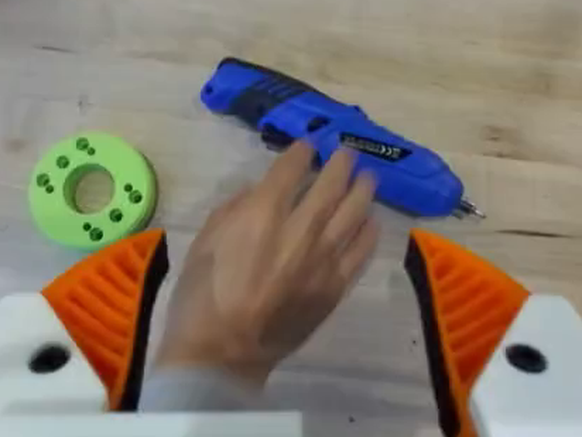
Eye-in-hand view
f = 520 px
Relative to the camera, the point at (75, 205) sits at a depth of 0.39 m.
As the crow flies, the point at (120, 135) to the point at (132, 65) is 0.05 m.
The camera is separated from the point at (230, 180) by 0.41 m.
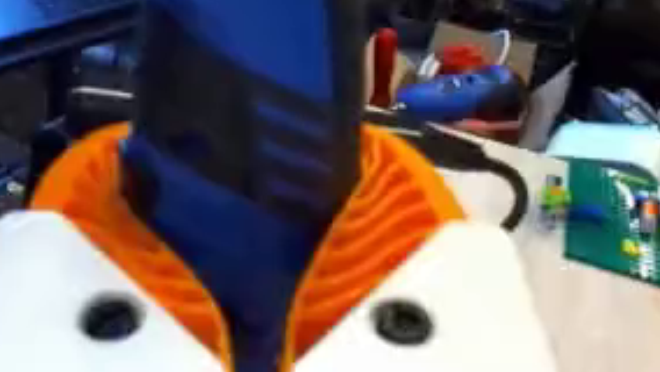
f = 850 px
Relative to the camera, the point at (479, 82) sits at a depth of 1.10 m.
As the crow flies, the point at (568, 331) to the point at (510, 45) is 0.66 m.
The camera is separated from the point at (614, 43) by 2.33 m.
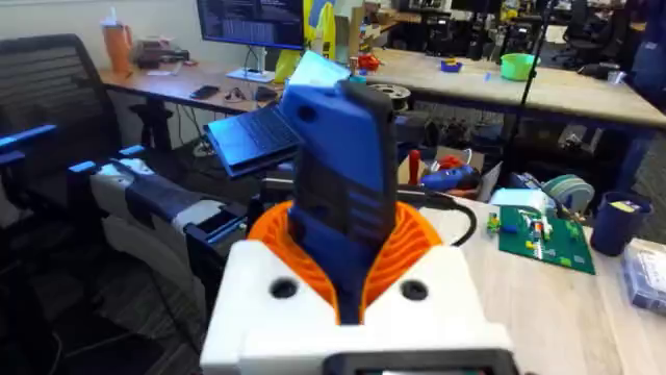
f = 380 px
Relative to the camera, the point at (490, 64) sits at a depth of 2.68 m.
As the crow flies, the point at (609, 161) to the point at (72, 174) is 2.41 m.
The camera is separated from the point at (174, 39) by 2.60 m.
